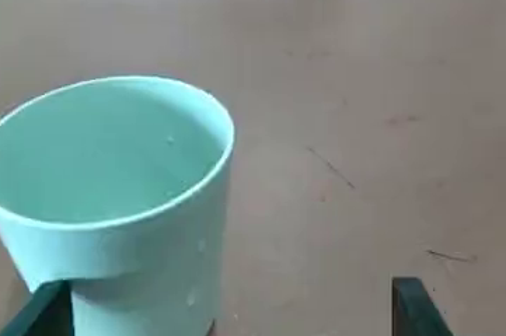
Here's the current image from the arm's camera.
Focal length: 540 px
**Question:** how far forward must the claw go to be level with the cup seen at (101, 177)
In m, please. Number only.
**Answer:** 0.047

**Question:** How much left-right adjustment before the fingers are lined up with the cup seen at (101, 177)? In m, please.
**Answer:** left: 0.053

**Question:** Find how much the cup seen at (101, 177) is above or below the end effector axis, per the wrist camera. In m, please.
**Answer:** up: 0.018

